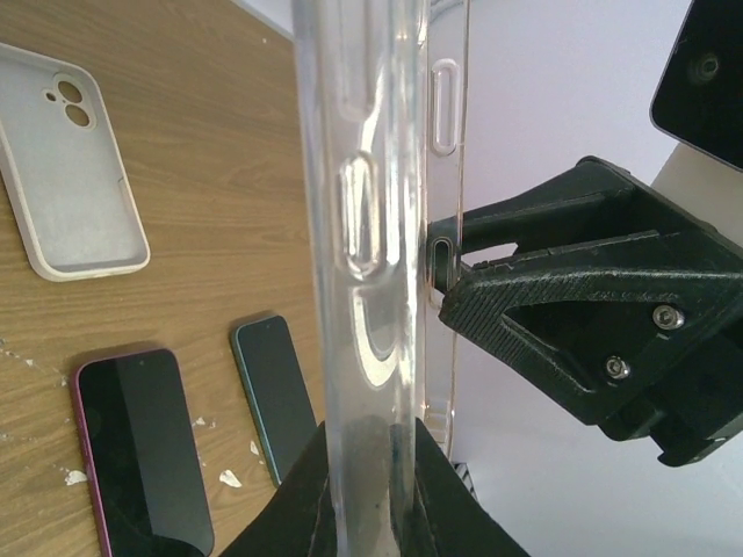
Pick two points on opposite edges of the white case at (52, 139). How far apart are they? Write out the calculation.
Actual size ≈ 15.2 cm
Opposite edges: (25, 51), (95, 276)
Size in pixels = sqrt((95 - 25)^2 + (276 - 51)^2) = 236 px
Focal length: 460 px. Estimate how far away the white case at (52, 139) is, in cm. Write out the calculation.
Depth = focal length * actual size / size in pixels = 460 * 15.2 / 236 = 29.6 cm
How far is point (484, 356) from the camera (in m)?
0.732
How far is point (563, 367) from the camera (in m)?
0.135
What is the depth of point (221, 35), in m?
0.500
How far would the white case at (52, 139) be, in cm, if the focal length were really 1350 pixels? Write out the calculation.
Depth = focal length * actual size / size in pixels = 1350 * 15.2 / 236 = 86.9 cm
